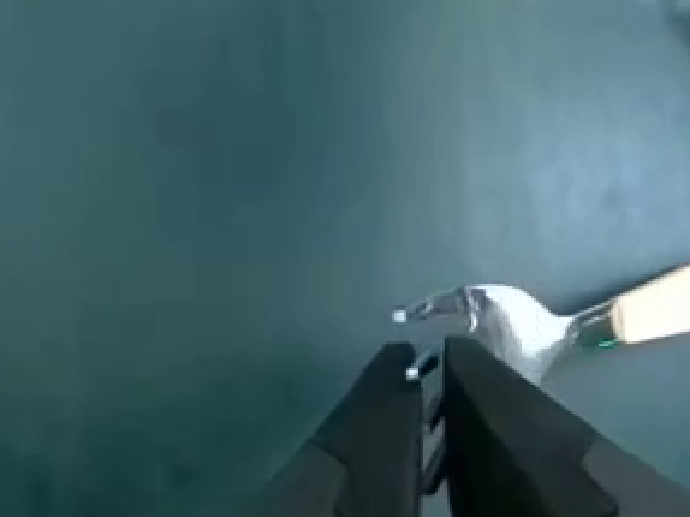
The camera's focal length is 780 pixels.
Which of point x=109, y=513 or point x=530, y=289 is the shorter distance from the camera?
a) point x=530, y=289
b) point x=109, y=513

b

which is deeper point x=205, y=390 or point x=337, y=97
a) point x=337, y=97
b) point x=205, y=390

a

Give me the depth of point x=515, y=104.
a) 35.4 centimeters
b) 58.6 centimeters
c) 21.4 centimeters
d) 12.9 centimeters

c

